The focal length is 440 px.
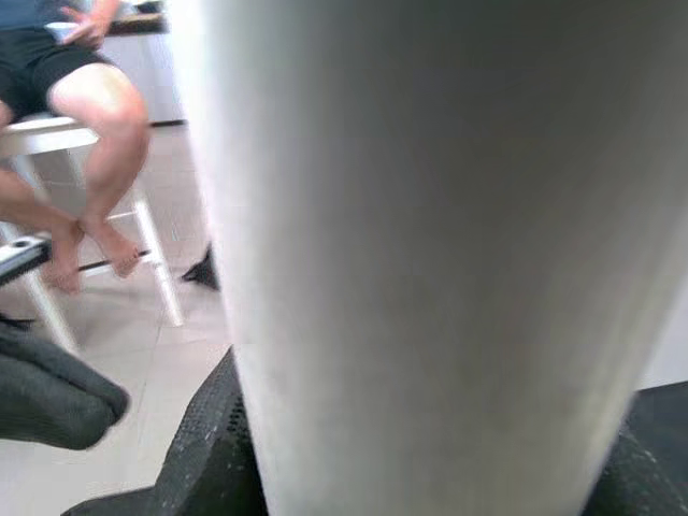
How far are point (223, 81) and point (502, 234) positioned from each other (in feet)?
0.11

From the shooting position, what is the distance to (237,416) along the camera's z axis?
66 millimetres

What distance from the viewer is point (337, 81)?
0.133 ft

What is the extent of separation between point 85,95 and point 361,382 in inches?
41.13

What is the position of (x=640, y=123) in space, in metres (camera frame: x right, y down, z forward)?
(0.028, -0.013, 0.041)

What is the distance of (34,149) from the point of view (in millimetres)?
894

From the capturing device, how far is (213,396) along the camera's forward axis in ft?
0.23

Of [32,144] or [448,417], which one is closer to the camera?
[448,417]

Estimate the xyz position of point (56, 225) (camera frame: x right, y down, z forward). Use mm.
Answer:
(-660, -74, 967)

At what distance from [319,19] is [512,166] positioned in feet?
0.07

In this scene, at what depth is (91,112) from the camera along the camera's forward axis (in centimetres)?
88.2

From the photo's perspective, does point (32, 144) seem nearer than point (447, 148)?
No

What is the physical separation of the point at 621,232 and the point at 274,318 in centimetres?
4.0

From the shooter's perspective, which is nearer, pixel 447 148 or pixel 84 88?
pixel 447 148

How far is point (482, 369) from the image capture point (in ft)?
0.17

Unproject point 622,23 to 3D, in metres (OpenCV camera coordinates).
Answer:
(0.024, -0.020, 0.037)

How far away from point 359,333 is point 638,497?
0.159 feet

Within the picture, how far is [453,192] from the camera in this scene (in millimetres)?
42

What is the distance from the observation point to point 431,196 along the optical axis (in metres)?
0.04

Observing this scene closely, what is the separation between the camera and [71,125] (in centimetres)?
89.6
